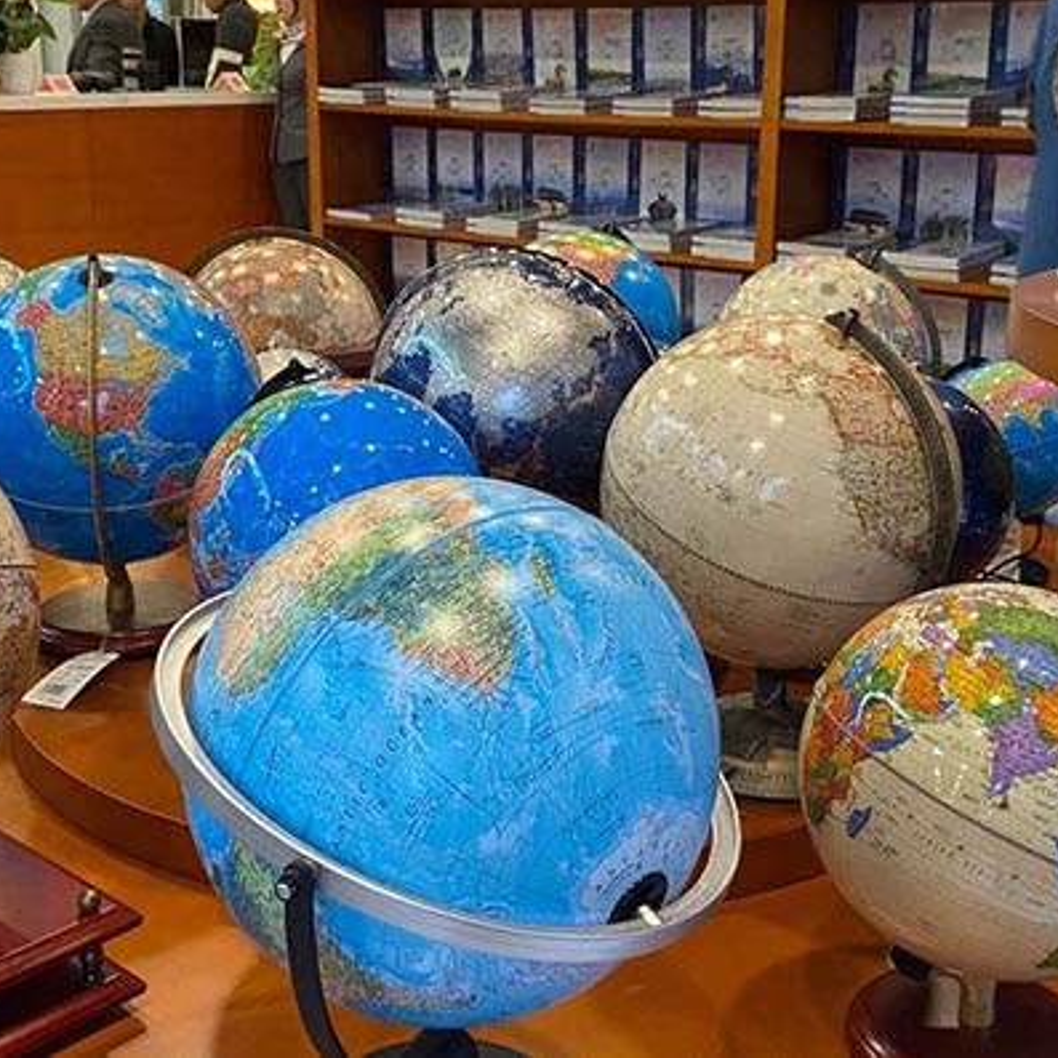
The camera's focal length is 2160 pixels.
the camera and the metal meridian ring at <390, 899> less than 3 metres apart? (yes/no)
yes
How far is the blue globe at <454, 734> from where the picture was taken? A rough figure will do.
1.3 metres
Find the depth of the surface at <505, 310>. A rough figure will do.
1.6 metres
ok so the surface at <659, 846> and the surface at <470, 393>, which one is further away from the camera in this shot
the surface at <470, 393>
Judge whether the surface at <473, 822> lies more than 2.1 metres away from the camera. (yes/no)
no
